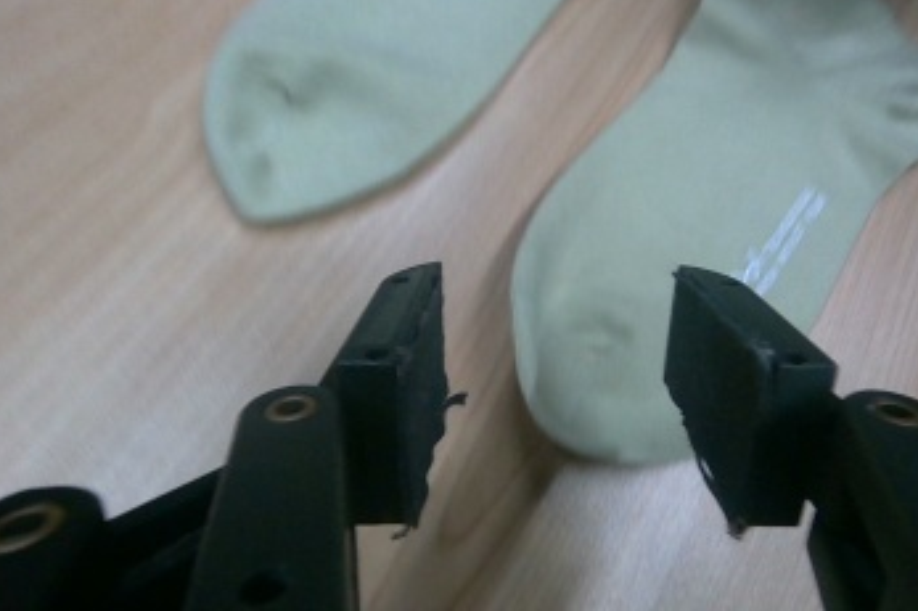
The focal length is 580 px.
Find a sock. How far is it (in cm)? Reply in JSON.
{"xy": [734, 178], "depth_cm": 16.7}
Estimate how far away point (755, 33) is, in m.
0.189
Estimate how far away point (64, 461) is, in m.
0.126
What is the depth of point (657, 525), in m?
0.133
